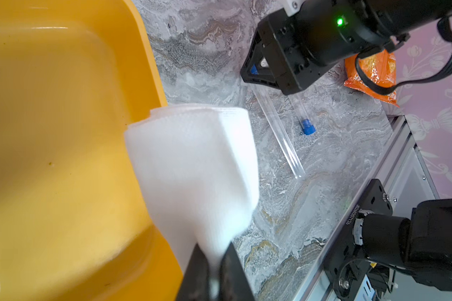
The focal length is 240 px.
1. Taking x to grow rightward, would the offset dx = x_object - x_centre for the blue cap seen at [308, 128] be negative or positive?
positive
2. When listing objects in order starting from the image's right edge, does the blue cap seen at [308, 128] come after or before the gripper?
before
